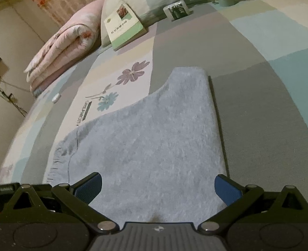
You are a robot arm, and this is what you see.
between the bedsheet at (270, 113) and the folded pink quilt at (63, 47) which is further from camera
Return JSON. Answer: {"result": "folded pink quilt"}
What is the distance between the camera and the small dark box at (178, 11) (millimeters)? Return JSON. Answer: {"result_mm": 562}
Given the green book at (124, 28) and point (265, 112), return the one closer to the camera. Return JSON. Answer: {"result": "point (265, 112)"}
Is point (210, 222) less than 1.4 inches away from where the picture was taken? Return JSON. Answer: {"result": false}
